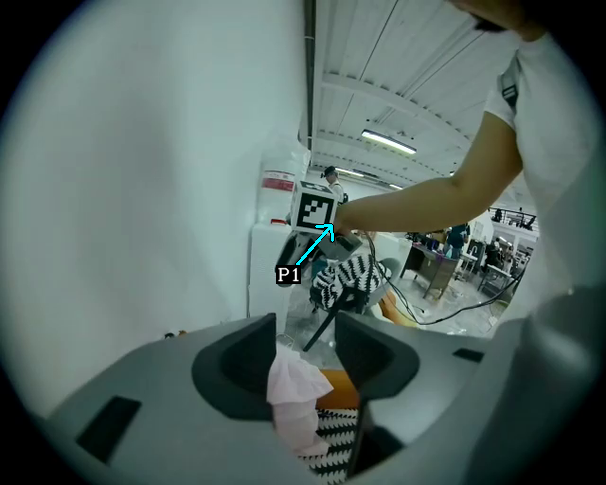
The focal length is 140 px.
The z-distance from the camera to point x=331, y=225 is 22.0 cm.
